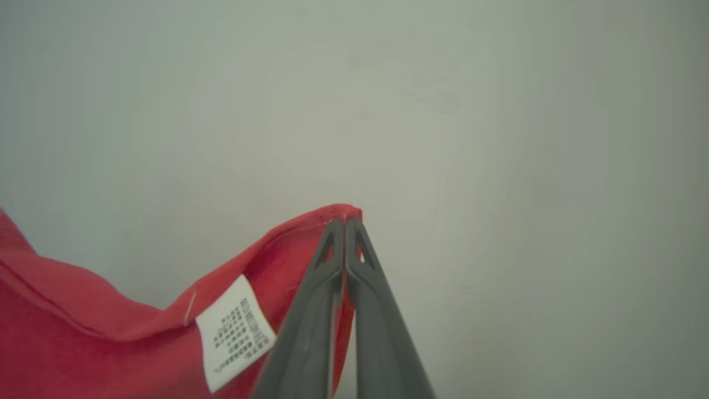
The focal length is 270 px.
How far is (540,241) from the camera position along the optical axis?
45.7 cm

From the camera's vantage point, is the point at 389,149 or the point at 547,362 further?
the point at 547,362

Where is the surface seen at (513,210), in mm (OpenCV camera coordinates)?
(268, -14, 450)

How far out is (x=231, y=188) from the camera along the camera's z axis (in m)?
0.502

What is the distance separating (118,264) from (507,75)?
0.829m

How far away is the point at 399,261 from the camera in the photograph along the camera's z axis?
501mm

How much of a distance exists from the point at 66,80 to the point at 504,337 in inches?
39.02

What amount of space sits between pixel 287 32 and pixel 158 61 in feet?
0.788

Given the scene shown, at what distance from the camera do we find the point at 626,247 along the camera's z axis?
1.434 feet

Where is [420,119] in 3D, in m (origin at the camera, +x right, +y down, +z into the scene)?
(0.110, -0.168, 0.455)

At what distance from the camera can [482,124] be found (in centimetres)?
44.2

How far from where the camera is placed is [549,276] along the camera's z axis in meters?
0.472

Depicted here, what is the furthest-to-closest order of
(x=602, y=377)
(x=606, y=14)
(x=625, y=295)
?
1. (x=602, y=377)
2. (x=625, y=295)
3. (x=606, y=14)

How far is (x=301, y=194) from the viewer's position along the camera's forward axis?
493mm

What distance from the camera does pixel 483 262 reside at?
0.482 metres

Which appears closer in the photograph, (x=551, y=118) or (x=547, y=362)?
(x=551, y=118)

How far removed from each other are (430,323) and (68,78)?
85.5 centimetres

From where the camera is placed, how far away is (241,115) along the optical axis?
1.559 feet

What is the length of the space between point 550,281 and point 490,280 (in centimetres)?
10.4

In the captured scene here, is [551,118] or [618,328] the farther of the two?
[618,328]

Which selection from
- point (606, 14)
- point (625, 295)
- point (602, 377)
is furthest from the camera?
point (602, 377)

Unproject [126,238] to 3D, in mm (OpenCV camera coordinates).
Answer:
(-472, 39, 542)

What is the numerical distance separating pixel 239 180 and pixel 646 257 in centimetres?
73.0
